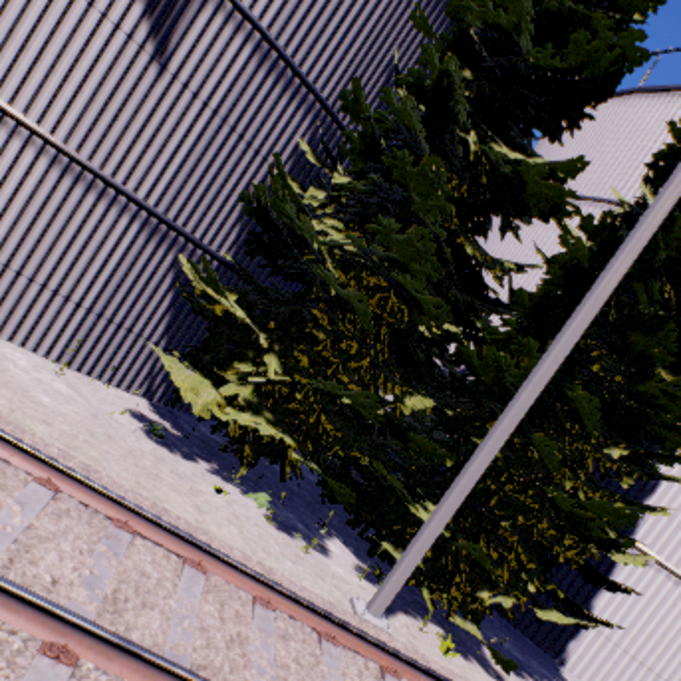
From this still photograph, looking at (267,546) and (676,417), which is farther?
(676,417)

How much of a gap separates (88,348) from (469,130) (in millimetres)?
7010

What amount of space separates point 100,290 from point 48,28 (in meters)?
3.45

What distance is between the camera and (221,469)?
33.2 ft

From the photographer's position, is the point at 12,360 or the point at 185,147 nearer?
the point at 12,360

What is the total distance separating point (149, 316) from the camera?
35.2ft

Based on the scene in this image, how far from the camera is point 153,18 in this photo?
932 cm

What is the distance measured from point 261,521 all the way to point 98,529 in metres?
3.67

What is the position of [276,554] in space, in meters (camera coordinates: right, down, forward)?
(-0.83, 2.84, 8.04)

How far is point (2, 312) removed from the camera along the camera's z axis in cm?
945

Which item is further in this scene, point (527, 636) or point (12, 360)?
point (527, 636)

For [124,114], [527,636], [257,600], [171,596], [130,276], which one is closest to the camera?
[171,596]

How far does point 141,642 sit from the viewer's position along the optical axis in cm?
434

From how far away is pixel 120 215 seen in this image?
32.3ft

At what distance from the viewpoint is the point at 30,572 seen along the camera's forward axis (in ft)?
14.2

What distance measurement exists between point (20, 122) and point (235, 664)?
7.59 meters

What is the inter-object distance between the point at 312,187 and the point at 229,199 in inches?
55.4

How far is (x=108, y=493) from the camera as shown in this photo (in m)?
5.77

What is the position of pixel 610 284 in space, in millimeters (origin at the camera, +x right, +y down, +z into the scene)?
(3329, -631, 7915)

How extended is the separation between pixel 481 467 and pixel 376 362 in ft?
9.89

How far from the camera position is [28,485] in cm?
541

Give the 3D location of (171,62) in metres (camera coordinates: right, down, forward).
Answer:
(-2.37, -3.82, 9.60)

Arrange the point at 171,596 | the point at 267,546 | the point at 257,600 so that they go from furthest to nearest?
the point at 267,546 > the point at 257,600 > the point at 171,596
